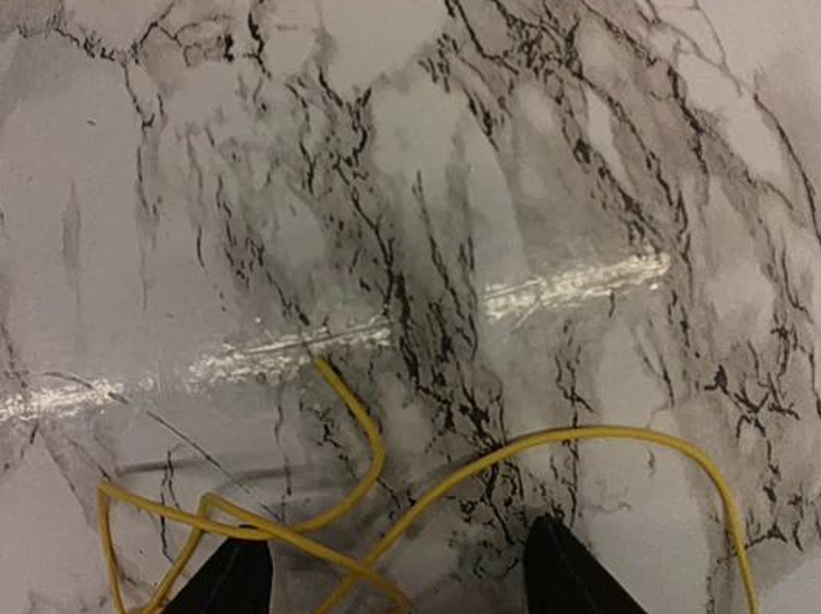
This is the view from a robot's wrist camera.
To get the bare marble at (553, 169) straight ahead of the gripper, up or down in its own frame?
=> Up.
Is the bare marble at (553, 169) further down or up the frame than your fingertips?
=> Up.
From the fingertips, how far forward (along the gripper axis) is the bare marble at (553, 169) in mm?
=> 36 mm.
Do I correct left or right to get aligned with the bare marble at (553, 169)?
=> Right.
